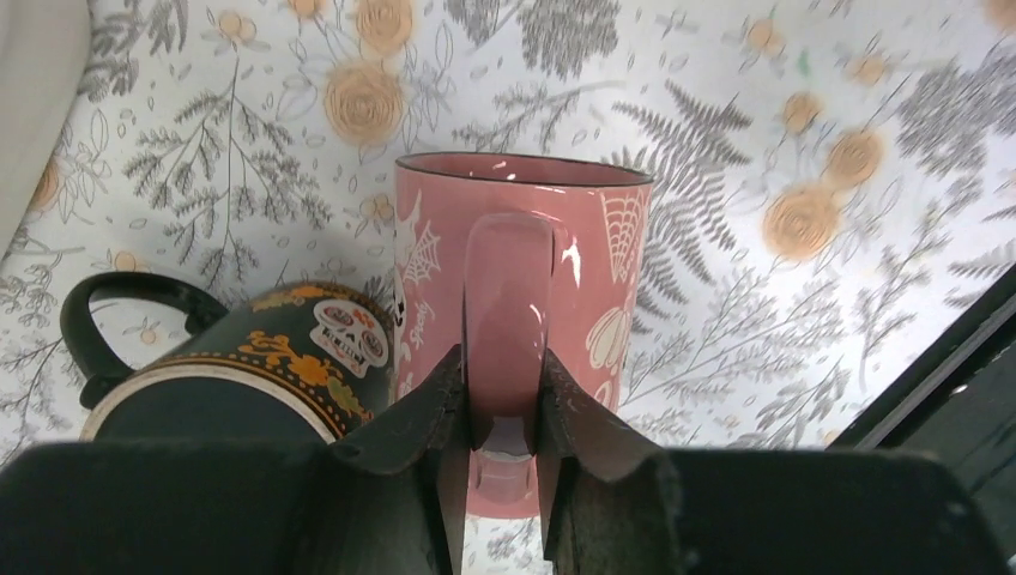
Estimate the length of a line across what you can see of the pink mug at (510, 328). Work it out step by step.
True size ≈ 13.1 cm
Edge pixels: (495, 516), (525, 155)
Apparent size = √((525 − 495)² + (516 − 155)²) = 362 px
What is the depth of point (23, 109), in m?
0.214
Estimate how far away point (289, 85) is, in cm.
25.3
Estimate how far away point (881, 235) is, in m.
0.279
